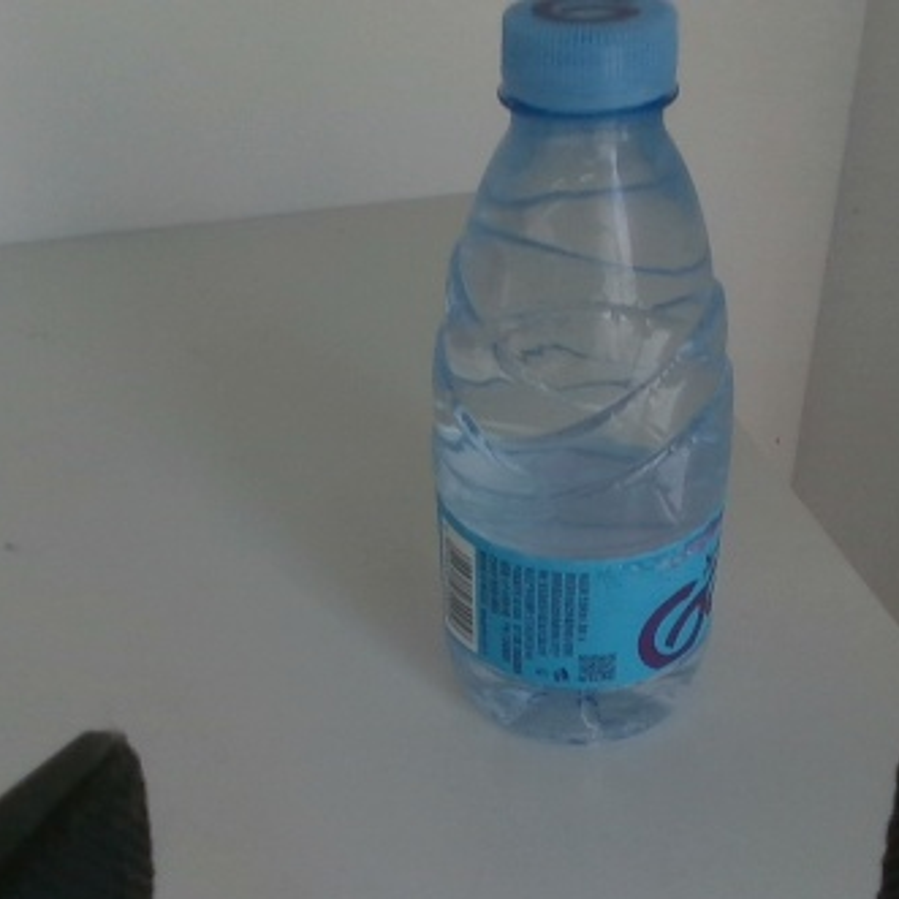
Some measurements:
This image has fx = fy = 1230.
* **TCP line-up move for the blue cap @ (590,50):** right by 1 inch, up by 3 inches
* **the bottle @ (582,368) relative to gripper:** right by 1 inch, up by 0 inches, forward by 5 inches
* **fingertip plane to the blue cap @ (590,50):** 5 inches
